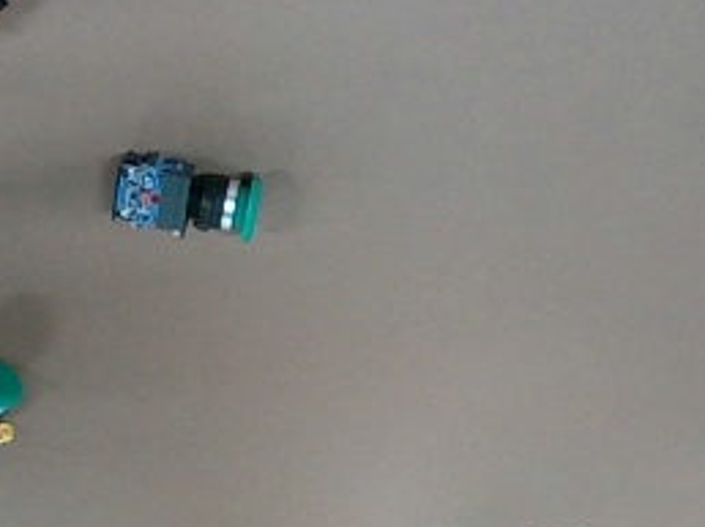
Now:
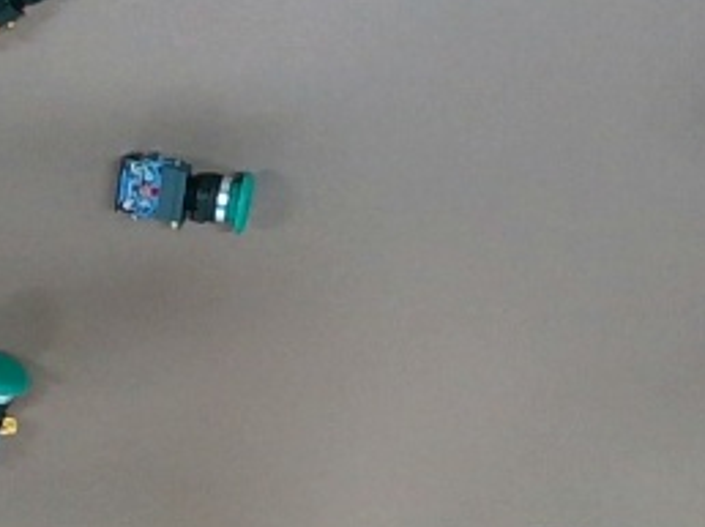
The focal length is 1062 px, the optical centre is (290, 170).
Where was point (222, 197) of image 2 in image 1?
[228, 204]
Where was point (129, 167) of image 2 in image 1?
[127, 174]
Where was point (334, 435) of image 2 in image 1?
[346, 440]
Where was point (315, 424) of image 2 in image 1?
[326, 429]
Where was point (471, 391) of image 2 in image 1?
[490, 396]
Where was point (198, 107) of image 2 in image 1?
[200, 105]
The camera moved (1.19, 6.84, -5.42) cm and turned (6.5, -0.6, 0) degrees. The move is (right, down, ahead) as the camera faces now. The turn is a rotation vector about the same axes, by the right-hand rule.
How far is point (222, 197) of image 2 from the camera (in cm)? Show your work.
In image 1: (228, 204)
Lens distortion: small
Without the rotation = (228, 204) rotated by (-6.5, 0.6, 0) degrees = (239, 326)
Shift in y = 326 - 197 = 129 px
Pixels from centre = 326 - 170 = 156 px
Depth = (focal length * move down - pixels from centre * move ahead) / shift = (1062 * 6.84 - 156 * (-5.42)) / 129 = (7264.08 - (-845.52)) / 129 = 8109.6 / 129 = 62.9 cm
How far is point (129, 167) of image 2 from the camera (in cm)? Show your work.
In image 1: (127, 174)
Lens distortion: small
Without the rotation = (127, 174) rotated by (-6.5, 0.6, 0) degrees = (137, 295)
Shift in y = 295 - 167 = 128 px
Pixels from centre = 295 - 170 = 125 px
Depth = (focal length * move down - pixels from centre * move ahead) / shift = (1062 * 6.84 - 125 * (-5.42)) / 128 = (7264.08 - (-677.5)) / 128 = 7941.58 / 128 = 62.0 cm
